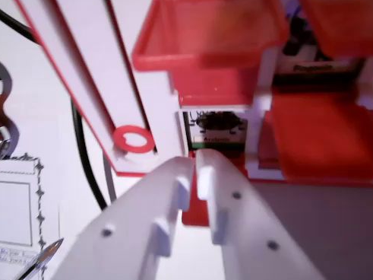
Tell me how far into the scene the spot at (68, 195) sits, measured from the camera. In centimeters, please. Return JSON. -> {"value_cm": 15.7}
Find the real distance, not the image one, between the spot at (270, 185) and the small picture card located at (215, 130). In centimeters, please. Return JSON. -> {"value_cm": 4.4}
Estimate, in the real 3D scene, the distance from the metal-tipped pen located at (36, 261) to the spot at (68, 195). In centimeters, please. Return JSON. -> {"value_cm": 4.9}
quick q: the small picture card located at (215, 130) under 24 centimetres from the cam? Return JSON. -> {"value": true}
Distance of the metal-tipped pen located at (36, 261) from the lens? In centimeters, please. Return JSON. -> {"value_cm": 16.4}
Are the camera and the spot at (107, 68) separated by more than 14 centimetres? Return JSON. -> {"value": false}
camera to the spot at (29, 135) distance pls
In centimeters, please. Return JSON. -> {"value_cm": 15.7}
